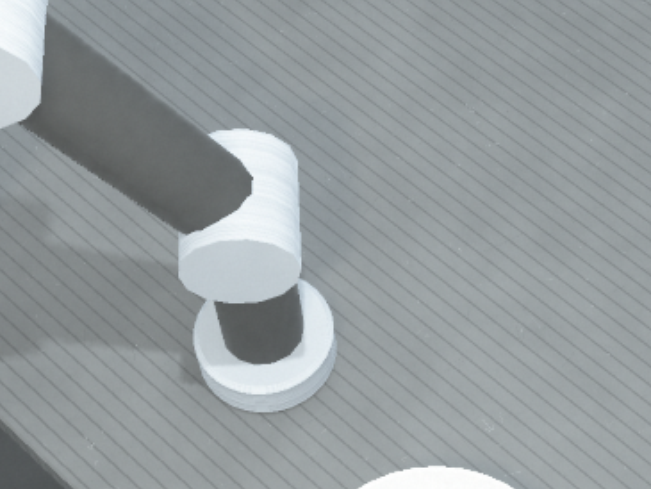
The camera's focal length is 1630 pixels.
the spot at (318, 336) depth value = 1102 mm
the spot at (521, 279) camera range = 1154 mm
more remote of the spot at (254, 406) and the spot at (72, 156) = The spot at (254, 406)
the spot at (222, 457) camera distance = 1097 mm
